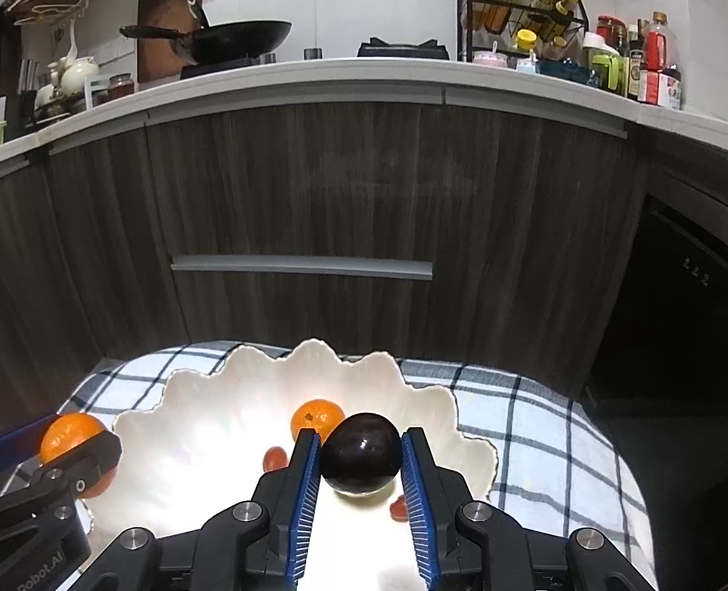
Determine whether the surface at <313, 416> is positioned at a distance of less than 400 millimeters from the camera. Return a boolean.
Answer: true
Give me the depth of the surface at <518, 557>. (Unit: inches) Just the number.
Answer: 2.1
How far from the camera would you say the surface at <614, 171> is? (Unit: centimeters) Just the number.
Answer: 59.1
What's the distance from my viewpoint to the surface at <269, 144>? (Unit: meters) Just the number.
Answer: 0.663
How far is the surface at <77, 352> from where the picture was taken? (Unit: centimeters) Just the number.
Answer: 89.5
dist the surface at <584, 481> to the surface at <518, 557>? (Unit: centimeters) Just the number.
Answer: 27.9
